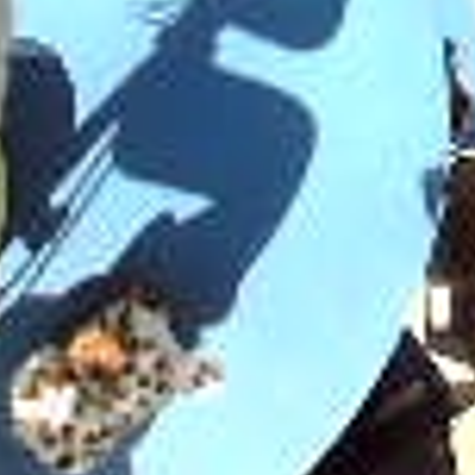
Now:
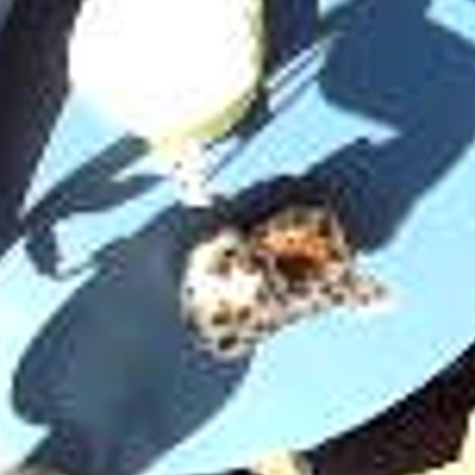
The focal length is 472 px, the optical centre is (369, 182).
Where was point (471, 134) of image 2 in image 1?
[296, 175]
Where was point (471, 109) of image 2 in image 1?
[283, 151]
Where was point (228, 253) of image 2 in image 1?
[37, 373]
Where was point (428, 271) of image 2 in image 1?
[291, 325]
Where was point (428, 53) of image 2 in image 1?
[211, 106]
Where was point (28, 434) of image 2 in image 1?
out of view
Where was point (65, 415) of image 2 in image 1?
out of view
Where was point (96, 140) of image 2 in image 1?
out of view
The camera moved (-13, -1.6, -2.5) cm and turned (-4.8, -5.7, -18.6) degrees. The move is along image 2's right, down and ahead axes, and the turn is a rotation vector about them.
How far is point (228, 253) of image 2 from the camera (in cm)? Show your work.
Same point in image 1: (37, 373)
Lens distortion: too large to triangulate
Depth by eye ≈ 33.7 cm
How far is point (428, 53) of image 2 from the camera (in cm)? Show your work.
Same point in image 1: (211, 106)
Lens distortion: too large to triangulate
Depth by eye ≈ 46.3 cm
